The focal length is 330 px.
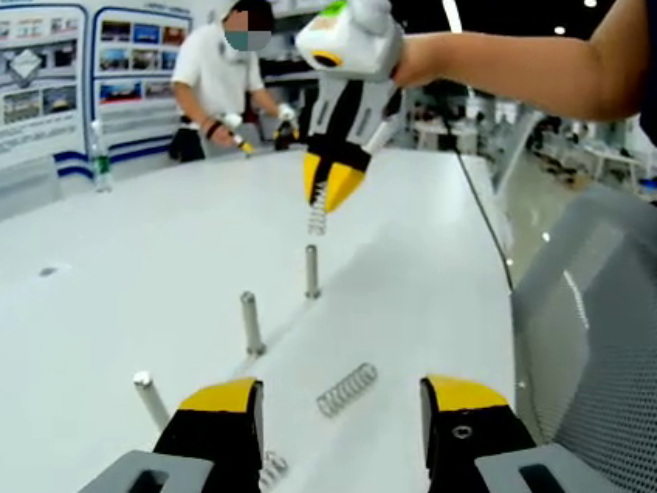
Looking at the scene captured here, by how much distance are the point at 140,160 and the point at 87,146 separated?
0.473 metres

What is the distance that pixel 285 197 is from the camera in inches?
28.74

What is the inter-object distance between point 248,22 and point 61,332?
4.327 ft

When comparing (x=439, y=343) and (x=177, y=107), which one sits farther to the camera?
(x=177, y=107)

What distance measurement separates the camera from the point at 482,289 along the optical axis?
359 millimetres

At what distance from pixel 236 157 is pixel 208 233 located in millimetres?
954

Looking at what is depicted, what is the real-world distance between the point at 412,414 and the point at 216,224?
473mm

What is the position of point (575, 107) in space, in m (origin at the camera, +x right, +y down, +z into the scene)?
(0.269, -0.146, 0.258)

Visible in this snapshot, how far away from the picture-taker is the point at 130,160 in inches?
80.25

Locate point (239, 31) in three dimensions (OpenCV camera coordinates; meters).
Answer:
(-0.380, -0.891, 1.125)

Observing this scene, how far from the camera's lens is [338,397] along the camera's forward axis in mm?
222

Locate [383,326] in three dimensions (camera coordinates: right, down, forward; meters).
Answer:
(0.052, 0.076, 0.303)

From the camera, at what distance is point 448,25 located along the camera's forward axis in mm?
3961

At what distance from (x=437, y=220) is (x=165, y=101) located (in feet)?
7.920

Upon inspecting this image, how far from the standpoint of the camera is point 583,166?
3.783 meters

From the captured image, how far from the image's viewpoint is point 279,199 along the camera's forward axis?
0.708 metres

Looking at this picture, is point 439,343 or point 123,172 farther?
point 123,172

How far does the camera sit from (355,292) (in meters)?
0.361

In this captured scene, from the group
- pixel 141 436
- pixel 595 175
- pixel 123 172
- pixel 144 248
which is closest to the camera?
pixel 141 436

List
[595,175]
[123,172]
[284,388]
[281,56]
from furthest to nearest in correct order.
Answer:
[595,175]
[281,56]
[123,172]
[284,388]

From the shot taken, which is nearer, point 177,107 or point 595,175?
point 177,107

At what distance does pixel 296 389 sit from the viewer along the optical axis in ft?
0.756

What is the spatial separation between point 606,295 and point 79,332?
0.502 meters
